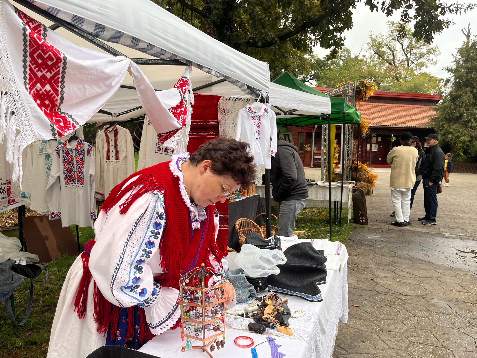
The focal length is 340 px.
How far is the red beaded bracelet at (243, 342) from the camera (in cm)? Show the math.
Edge pixels: (234, 342), (254, 342)
Actual span: about 9.1 cm
Span in the image = 254 - 234 = 20 px
Depth = focal length * actual span / span in the image = 340 * 9.1 / 20 = 154.7 cm
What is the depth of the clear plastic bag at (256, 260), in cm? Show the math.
Edge pixels: (229, 253), (284, 263)
Actual span: about 35.1 cm
Span in the image = sqrt((284 - 229)^2 + (263 - 253)^2) = 56 px
Depth = focal length * actual span / span in the image = 340 * 35.1 / 56 = 213.1 cm
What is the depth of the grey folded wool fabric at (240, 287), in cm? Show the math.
Edge pixels: (233, 269), (245, 300)
Actual span: about 19.3 cm
Span in the image = sqrt((245 - 233)^2 + (300 - 269)^2) = 33 px
Depth = focal length * actual span / span in the image = 340 * 19.3 / 33 = 198.8 cm
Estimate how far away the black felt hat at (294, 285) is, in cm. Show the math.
Edge pixels: (267, 284), (322, 294)
Actual span: about 34.5 cm
Span in the image = sqrt((322 - 267)^2 + (294 - 284)^2) = 56 px
Depth = focal length * actual span / span in the image = 340 * 34.5 / 56 = 209.5 cm
